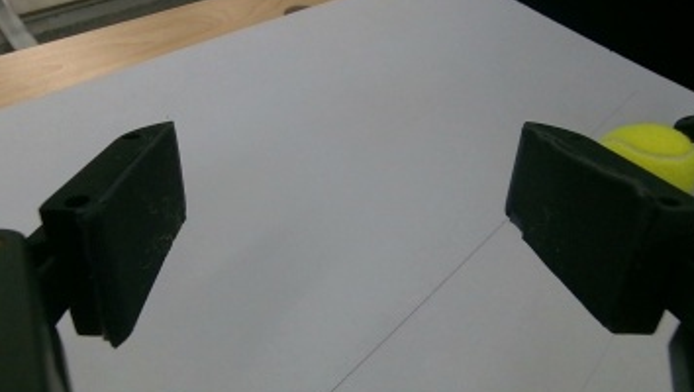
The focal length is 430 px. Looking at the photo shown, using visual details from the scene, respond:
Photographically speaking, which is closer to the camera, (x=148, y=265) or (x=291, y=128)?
(x=148, y=265)

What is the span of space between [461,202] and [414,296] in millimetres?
91

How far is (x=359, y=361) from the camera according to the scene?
0.231 metres

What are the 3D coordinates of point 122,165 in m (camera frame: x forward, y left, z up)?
(0.078, 0.043, 0.006)

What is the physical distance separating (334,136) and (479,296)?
0.159m

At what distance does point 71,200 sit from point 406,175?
27.5 centimetres

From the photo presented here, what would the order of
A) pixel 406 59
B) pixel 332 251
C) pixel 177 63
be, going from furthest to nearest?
pixel 406 59 > pixel 177 63 > pixel 332 251

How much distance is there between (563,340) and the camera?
10.44 inches

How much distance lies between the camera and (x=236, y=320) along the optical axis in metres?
0.232

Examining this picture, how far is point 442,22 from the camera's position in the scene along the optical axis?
1.628 feet

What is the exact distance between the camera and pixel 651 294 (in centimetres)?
7.6

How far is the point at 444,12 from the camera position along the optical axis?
1.679 ft

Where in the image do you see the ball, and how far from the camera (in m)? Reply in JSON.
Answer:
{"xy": [653, 153], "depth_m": 0.303}

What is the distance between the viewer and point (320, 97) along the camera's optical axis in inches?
14.43

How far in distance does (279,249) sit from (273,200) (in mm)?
39

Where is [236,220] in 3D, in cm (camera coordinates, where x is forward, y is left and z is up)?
(27.2, 7.2, -1.6)

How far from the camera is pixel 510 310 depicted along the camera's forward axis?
10.67 inches

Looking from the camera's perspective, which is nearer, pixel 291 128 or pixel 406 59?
pixel 291 128
